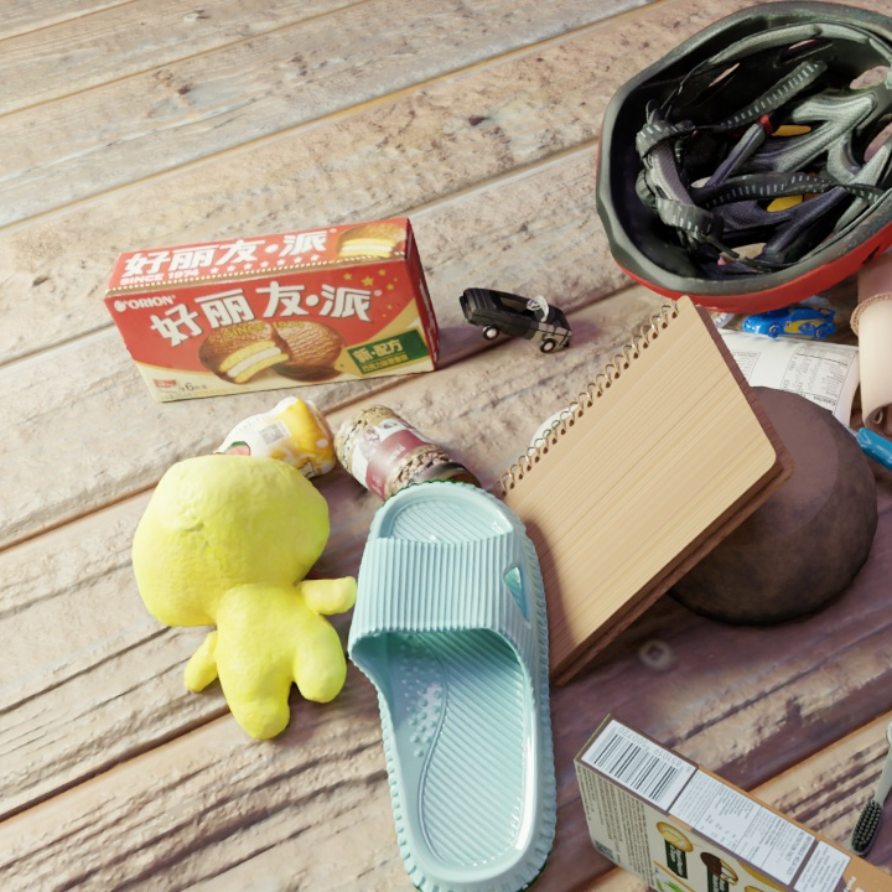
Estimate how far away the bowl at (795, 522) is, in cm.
73.5
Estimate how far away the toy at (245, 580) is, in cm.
73.5
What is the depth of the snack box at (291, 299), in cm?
90.8
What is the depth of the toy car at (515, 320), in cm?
91.6
